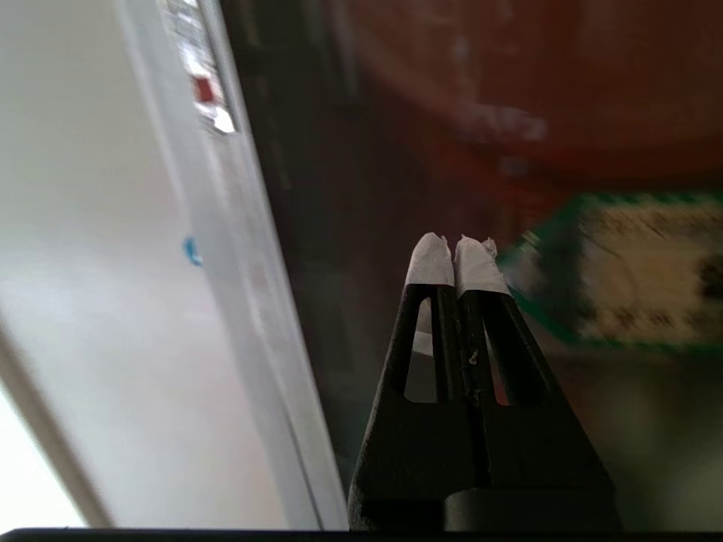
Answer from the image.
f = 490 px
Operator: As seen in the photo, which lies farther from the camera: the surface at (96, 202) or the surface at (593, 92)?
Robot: the surface at (96, 202)
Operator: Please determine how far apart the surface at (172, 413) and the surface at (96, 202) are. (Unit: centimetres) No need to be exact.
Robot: 38 cm
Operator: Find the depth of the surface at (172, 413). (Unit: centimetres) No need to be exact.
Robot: 87 cm
